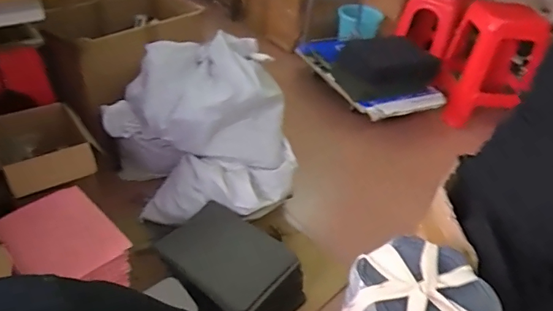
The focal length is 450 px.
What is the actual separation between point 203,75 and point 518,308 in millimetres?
1222

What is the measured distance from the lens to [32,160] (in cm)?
130.9

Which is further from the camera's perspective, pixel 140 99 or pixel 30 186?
pixel 140 99

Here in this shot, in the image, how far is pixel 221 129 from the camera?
1.47m

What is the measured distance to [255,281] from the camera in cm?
140.4

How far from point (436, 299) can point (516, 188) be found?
1.199 feet

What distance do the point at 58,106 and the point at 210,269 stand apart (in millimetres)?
721

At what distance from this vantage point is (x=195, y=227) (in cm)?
145.8

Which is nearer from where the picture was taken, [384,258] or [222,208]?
[384,258]

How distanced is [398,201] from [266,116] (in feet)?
3.76

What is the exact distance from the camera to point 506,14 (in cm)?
212.9

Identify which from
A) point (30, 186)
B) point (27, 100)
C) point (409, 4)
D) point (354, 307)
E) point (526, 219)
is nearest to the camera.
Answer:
point (354, 307)

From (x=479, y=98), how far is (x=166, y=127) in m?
1.56

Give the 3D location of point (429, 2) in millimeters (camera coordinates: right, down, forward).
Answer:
(896, -900, 2633)

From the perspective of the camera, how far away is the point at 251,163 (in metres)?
1.52

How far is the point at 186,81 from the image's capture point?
1.56 metres

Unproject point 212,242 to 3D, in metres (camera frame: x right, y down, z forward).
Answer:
(-0.206, 0.278, 1.443)

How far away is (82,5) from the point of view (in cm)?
197.2

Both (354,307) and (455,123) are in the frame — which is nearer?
(354,307)

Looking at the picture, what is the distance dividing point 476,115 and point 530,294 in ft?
5.82

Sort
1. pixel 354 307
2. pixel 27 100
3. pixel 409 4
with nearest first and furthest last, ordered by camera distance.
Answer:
1. pixel 354 307
2. pixel 27 100
3. pixel 409 4

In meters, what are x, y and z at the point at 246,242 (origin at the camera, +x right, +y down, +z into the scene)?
(-0.094, 0.276, 1.422)

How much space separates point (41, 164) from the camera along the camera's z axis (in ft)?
4.28
